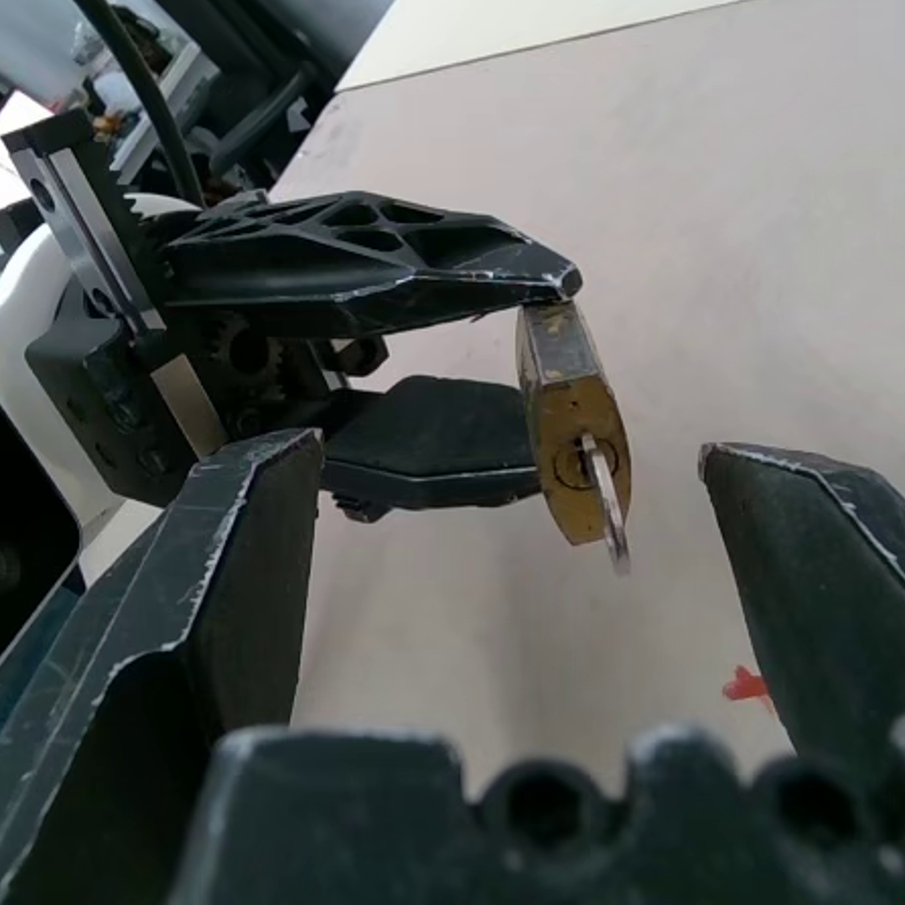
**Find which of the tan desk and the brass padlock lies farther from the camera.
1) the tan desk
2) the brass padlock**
1

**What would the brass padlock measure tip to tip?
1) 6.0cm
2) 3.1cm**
2

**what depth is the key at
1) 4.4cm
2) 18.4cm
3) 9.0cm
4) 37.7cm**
3

